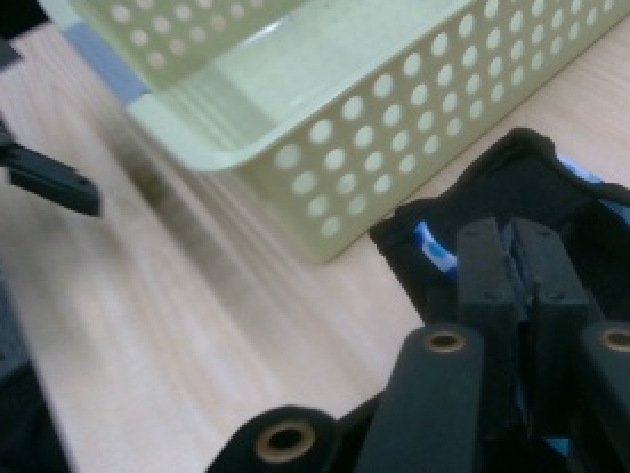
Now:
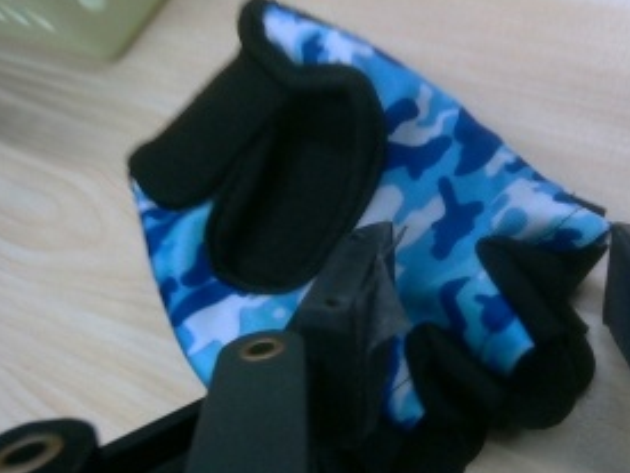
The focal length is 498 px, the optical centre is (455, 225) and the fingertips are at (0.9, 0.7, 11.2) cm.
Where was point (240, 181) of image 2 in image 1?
out of view
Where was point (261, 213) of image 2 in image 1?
out of view
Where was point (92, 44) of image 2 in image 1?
[313, 252]
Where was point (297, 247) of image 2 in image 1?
out of view
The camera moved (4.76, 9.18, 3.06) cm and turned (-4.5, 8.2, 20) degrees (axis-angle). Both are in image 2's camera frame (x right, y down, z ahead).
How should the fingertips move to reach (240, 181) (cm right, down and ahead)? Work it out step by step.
Same point in image 1: out of view, so can't triangulate
Estimated depth ≈ 10.1 cm
Right of the camera = (x - centre x) · depth / focal length = (240 - 455) · 10.1 / 498 = -4.4 cm
Down from the camera = (y - centre y) · depth / focal length = (181 - 225) · 10.1 / 498 = -0.9 cm
From the fingertips = (right, down, depth) - fingertips = (-4.4, -0.9, 10.1) - (0.9, 0.7, 11.2) = (-5.3, -1.6, -1.1) cm
Between the fingers? no
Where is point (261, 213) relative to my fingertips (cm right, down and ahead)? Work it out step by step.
Same point in image 1: out of view, so can't triangulate
Estimated depth ≈ 10.1 cm
Right of the camera = (x - centre x) · depth / focal length = (261 - 455) · 10.1 / 498 = -3.9 cm
Down from the camera = (y - centre y) · depth / focal length = (213 - 225) · 10.1 / 498 = -0.2 cm
From the fingertips = (right, down, depth) - fingertips = (-3.9, -0.2, 10.1) - (0.9, 0.7, 11.2) = (-4.8, -0.9, -1.1) cm
Between the fingers? maybe
